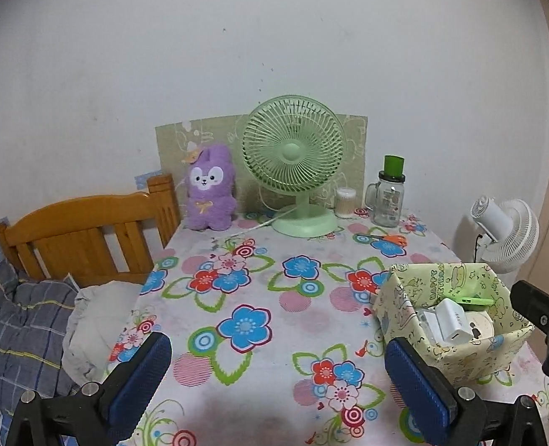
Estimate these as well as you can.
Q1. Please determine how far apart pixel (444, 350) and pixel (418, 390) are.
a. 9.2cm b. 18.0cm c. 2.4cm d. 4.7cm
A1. b. 18.0cm

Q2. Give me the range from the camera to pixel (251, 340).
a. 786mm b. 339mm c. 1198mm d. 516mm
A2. b. 339mm

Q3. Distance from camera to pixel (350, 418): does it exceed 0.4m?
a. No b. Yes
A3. a. No

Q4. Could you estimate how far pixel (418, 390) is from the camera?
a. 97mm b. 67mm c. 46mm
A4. b. 67mm

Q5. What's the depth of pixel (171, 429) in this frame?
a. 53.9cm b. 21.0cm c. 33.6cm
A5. b. 21.0cm

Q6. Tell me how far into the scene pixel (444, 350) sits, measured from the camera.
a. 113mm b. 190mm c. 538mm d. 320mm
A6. b. 190mm

